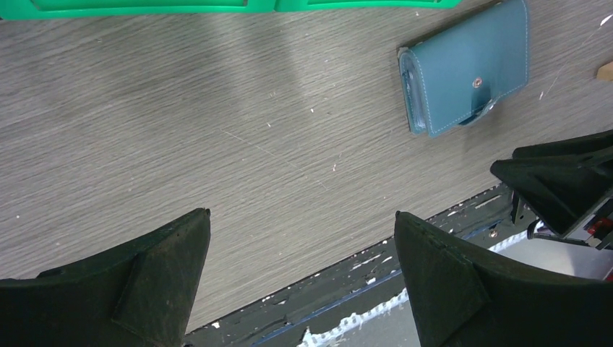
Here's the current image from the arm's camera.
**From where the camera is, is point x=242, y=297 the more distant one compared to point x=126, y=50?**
Yep.

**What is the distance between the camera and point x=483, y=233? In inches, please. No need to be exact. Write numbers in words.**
Sixteen inches.

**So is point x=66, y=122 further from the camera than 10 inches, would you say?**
Nope.

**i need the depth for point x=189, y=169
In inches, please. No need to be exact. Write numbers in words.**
Nine inches.

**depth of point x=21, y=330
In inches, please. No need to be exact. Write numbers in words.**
Two inches.

